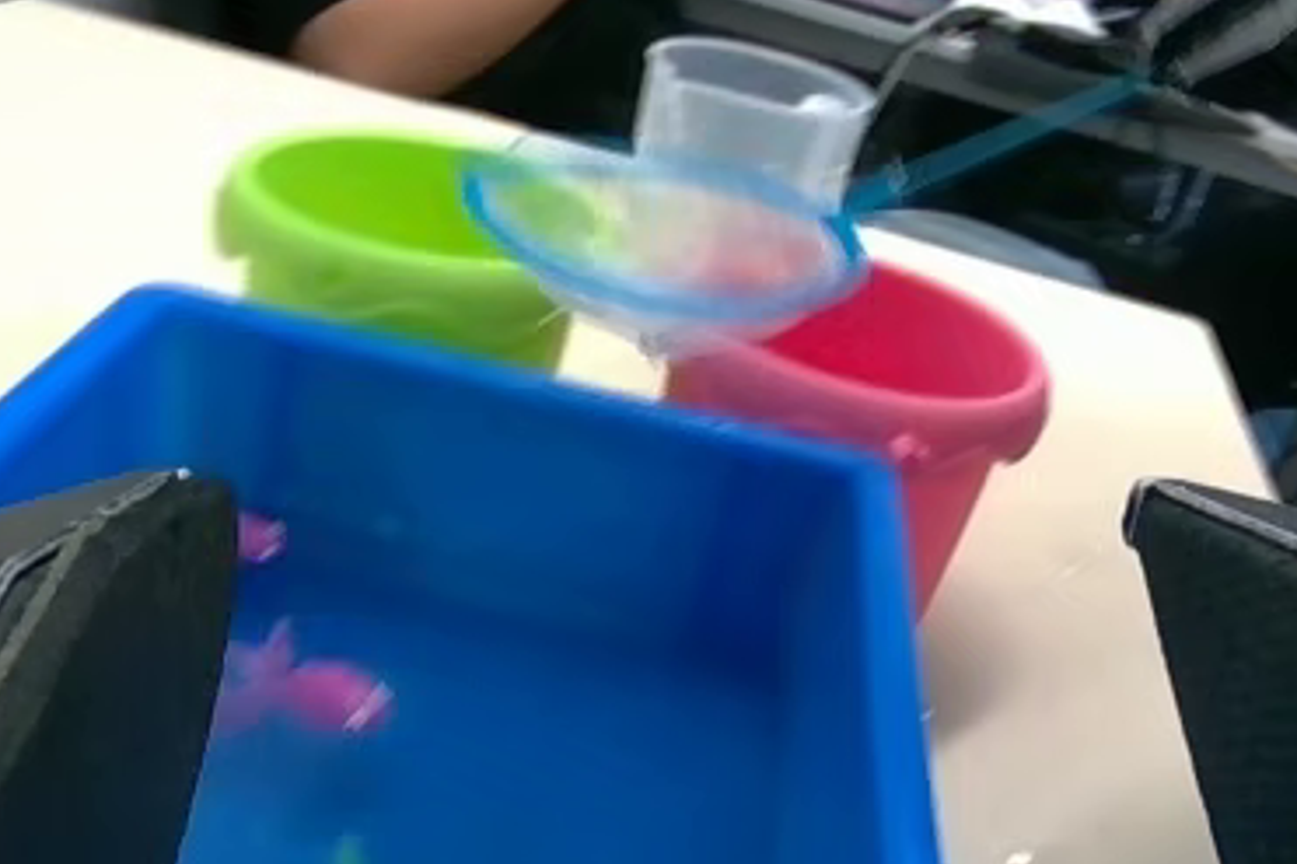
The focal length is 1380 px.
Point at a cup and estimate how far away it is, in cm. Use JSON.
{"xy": [746, 113], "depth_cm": 53.7}
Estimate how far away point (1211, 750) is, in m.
0.087
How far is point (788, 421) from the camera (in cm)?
35.9
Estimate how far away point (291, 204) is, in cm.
43.8
